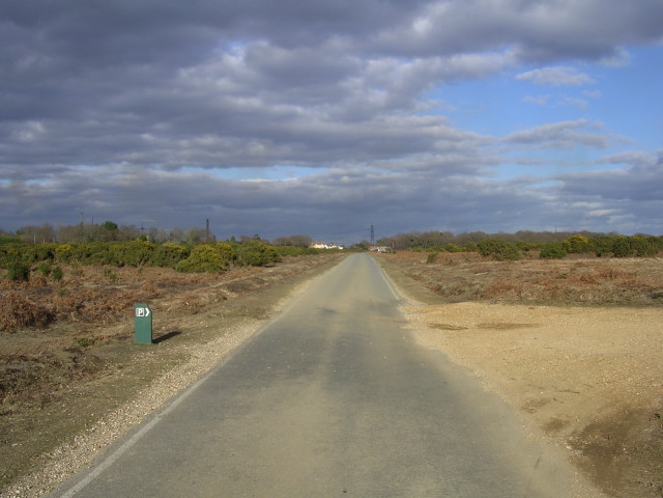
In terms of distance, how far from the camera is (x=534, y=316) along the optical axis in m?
16.7

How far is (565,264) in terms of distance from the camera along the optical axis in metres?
42.1

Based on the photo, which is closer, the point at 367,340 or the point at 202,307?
the point at 367,340

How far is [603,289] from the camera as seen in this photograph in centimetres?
2069

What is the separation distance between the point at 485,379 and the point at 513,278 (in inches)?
772

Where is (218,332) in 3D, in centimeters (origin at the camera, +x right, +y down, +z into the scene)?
(-280, 206, 1455)

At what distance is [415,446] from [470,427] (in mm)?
986

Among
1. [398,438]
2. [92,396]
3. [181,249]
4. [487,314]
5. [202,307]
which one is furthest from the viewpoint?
[181,249]

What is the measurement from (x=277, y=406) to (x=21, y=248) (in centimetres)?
4580

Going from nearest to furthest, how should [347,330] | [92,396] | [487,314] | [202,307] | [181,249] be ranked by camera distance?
[92,396], [347,330], [487,314], [202,307], [181,249]

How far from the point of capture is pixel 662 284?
21.0 meters

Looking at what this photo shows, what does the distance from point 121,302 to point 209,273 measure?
19458mm

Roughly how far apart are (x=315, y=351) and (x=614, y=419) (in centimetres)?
633

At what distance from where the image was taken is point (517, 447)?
5.93 meters

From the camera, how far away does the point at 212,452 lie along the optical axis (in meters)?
5.70

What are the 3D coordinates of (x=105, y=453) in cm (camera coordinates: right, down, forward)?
(-219, 198, 569)

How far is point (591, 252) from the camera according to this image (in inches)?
2418

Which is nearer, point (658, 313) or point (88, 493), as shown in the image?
point (88, 493)

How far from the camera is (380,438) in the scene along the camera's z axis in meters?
6.18

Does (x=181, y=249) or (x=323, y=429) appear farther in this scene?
(x=181, y=249)

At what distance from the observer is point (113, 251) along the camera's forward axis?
148ft

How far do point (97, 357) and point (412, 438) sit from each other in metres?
6.93

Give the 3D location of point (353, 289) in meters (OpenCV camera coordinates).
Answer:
(1.11, 2.05, 29.47)
